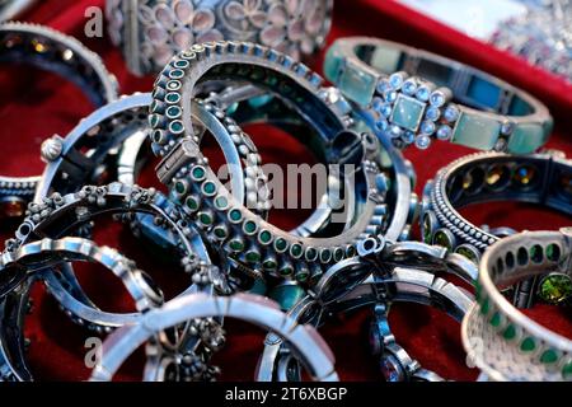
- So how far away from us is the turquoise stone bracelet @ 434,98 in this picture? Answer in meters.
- Approximately 0.396 m.
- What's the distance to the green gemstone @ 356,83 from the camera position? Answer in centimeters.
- Approximately 41.0 cm.
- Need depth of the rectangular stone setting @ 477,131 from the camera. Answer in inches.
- Approximately 15.8 in.
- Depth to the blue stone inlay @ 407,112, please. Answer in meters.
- Approximately 0.400 m.
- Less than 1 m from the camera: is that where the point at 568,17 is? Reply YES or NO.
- YES.
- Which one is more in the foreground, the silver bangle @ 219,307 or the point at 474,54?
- The silver bangle @ 219,307.
